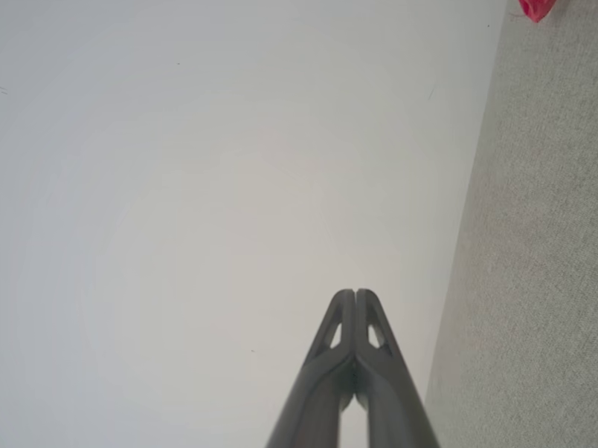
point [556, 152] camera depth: 19 cm
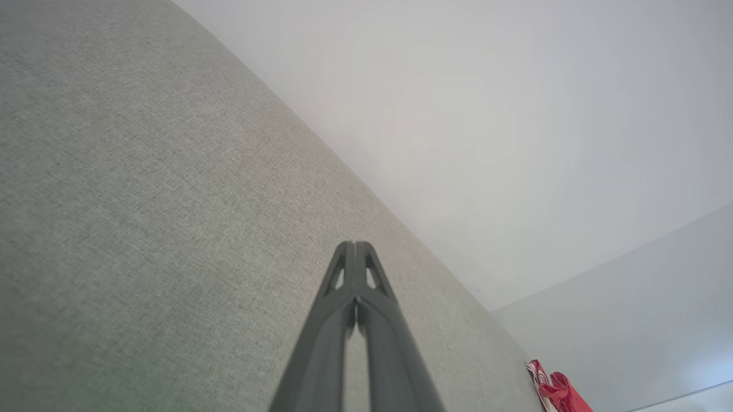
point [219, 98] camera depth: 30 cm
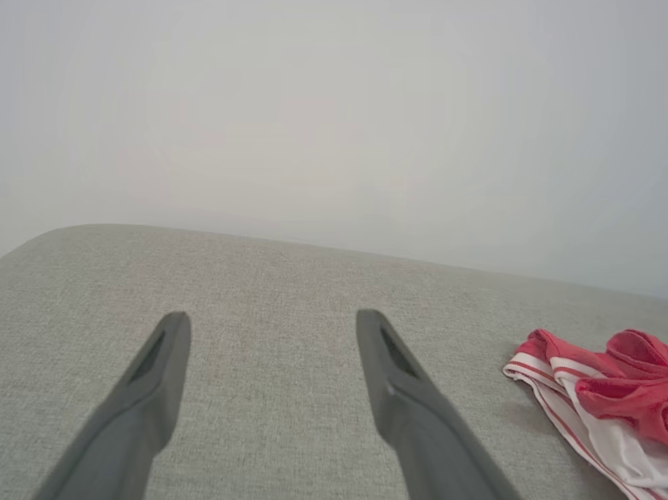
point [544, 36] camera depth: 53 cm
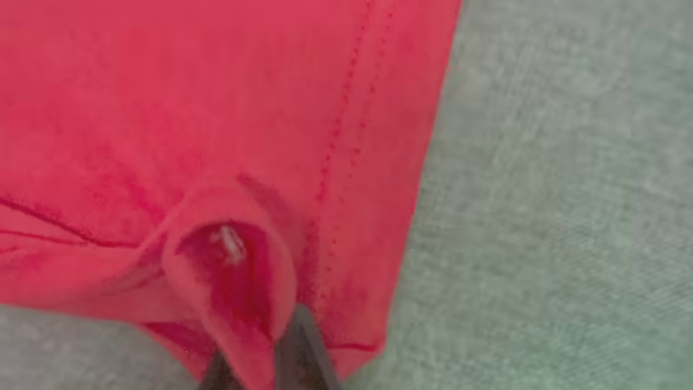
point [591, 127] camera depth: 11 cm
